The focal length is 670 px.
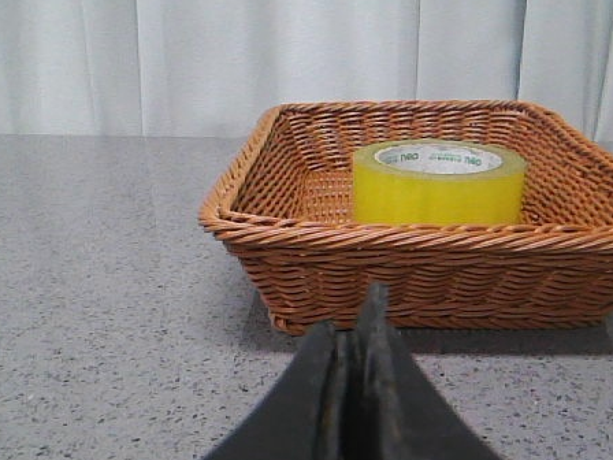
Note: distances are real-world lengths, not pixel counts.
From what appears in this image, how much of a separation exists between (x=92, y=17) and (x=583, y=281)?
62.9 cm

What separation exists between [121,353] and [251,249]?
0.282 feet

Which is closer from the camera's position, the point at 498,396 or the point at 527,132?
the point at 498,396

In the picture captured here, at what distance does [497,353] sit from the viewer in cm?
32.0

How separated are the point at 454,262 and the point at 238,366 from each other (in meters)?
0.11

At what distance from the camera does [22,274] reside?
0.43 meters

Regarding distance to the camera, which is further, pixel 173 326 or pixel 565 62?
pixel 565 62

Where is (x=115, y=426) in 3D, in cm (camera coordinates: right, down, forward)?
(-7.6, 7.9, 27.9)

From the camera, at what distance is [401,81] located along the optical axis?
75.2cm

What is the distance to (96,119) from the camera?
796 mm

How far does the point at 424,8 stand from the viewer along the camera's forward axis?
2.362 feet

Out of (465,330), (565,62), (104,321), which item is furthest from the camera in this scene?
(565,62)

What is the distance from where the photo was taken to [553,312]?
325 millimetres

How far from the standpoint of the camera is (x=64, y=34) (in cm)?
76.6

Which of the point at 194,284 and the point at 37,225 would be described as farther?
the point at 37,225

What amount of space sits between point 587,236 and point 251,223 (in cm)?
14.8

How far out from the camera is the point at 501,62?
73.8 cm

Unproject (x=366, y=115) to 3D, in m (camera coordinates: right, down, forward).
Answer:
(0.053, -0.103, 0.598)

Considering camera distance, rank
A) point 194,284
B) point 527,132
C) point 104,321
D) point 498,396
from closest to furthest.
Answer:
point 498,396, point 104,321, point 194,284, point 527,132

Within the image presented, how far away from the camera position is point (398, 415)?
0.08 meters

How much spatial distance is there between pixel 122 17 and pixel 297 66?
0.642ft

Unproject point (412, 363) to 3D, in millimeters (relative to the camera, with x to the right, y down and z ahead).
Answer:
(16, 20, 102)

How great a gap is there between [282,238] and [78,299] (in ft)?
0.52
